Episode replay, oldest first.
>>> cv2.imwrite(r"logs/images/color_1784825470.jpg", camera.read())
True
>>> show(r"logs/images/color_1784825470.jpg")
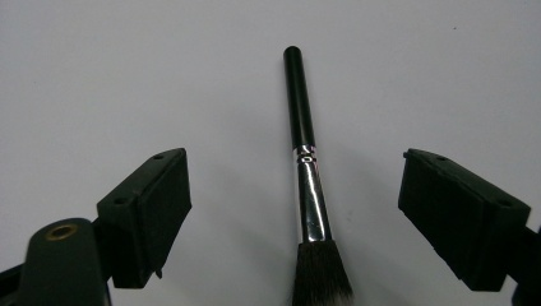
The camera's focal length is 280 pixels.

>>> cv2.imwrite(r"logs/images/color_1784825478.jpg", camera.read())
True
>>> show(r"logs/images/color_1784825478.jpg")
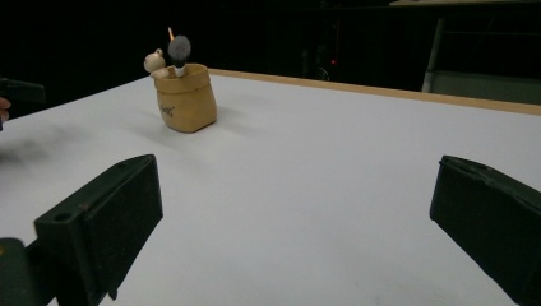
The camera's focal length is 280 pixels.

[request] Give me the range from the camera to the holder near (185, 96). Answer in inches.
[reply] 14.0 inches.
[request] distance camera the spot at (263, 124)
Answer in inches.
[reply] 15.1 inches.
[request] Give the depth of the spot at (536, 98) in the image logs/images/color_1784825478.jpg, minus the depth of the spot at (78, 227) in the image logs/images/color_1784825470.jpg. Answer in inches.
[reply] 47.4 inches.
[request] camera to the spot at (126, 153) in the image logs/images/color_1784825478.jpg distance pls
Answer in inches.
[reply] 13.7 inches.
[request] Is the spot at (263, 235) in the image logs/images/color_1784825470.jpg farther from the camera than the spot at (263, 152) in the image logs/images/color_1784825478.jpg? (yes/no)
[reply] No.
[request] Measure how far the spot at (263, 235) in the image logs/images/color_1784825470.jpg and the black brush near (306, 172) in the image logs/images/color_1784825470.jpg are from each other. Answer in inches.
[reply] 1.4 inches.
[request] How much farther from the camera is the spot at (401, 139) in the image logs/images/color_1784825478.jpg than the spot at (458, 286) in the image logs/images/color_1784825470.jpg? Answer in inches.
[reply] 7.8 inches.
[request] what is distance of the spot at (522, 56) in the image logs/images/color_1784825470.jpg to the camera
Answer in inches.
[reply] 7.0 inches.
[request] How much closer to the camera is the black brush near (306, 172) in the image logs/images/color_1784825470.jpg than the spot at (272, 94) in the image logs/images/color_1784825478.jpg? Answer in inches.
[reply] 13.8 inches.
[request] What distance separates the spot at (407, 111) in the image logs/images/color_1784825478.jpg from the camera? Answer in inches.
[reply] 14.8 inches.
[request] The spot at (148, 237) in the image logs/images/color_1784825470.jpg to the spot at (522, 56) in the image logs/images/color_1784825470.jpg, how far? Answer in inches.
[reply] 9.3 inches.
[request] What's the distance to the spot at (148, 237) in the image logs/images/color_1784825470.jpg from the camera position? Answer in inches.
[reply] 2.6 inches.
